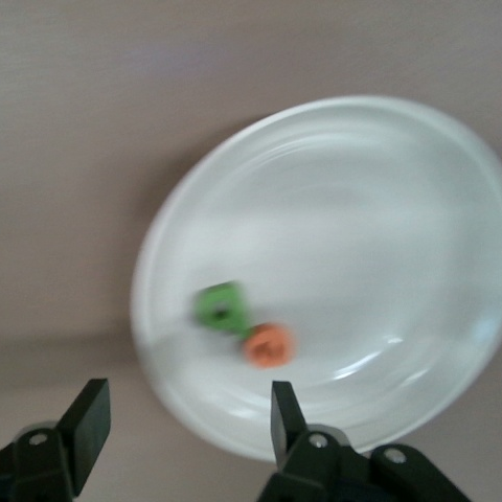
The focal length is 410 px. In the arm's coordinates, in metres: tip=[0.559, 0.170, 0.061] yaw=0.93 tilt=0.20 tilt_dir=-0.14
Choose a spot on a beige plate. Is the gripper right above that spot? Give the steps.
Beige plate: pixel (352, 209)
Where the gripper would land: (187, 336)
Offset right in the image ≈ 0.089 m
Offset up in the image ≈ 0.065 m
Image right, in the arm's axes = (cos(yaw), sin(yaw)) = (cos(0.93), sin(0.93)) = (0.598, 0.802)
Image up, in the arm's axes = (-sin(yaw), cos(yaw)) = (-0.802, 0.598)
Move = offset right × image right + offset up × image up = 0.089 × (0.598, 0.802) + 0.065 × (-0.802, 0.598) = (0.001, 0.110) m
Goal = tip + move = (0.559, 0.170) + (0.001, 0.110) = (0.560, 0.280) m
Distance to move = √(0.001² + 0.110²) = 0.110 m
Lined up (within 0.02 m)? 0.110 ≥ 0.02, so no
